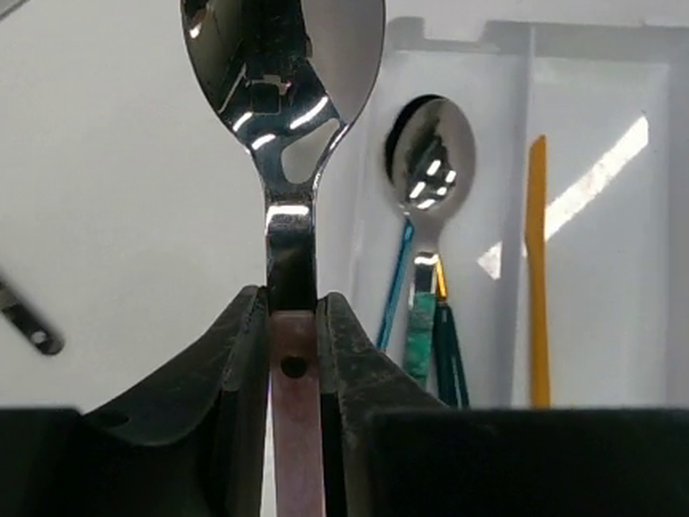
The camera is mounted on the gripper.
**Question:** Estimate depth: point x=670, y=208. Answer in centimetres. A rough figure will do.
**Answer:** 32 cm.

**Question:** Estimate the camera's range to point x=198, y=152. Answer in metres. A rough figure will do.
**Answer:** 0.35 m.

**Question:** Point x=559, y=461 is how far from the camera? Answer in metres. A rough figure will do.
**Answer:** 0.03 m.

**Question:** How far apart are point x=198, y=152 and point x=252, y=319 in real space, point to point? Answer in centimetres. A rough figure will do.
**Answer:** 25 cm.

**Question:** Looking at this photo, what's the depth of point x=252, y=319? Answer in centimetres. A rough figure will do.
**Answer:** 12 cm.

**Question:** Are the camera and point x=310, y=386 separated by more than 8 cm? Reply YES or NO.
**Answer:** YES.

